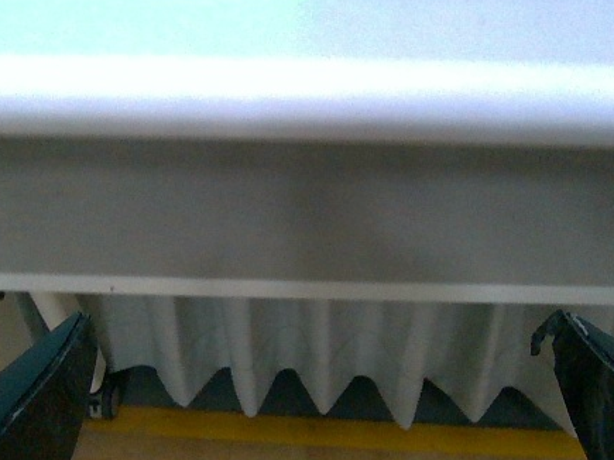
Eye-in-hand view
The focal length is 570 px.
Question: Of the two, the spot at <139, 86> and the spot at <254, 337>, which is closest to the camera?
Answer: The spot at <139, 86>

